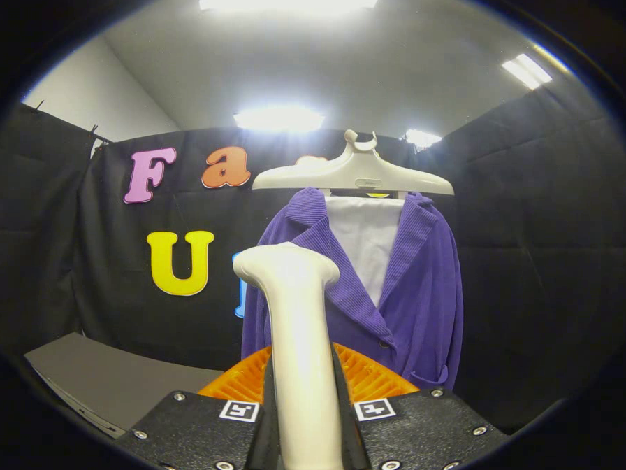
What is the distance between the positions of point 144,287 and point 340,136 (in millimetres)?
1231

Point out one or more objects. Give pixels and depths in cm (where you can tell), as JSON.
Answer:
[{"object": "white hanger", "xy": [355, 173]}, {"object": "smooth white steamer", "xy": [299, 350], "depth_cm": 10.2}]

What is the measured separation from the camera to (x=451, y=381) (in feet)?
0.98

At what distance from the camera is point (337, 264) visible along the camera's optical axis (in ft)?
1.07

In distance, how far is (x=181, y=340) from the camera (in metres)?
0.77

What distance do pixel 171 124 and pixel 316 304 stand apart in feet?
10.30

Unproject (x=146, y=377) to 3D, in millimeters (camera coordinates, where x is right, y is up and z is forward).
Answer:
(-357, -345, 293)

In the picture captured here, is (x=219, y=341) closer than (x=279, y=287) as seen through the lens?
No

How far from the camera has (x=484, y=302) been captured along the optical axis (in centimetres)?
61.1

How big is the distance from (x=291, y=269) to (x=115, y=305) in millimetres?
1046

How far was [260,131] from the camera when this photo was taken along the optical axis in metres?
1.01

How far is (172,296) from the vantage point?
798mm

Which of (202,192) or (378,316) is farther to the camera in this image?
(202,192)

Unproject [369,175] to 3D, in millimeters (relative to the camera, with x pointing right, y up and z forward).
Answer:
(99, 120, 384)

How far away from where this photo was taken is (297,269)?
15.9 cm

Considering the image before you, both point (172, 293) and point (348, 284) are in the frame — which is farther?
point (172, 293)

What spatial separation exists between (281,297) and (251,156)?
3.256ft

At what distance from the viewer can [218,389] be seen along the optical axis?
0.07 meters
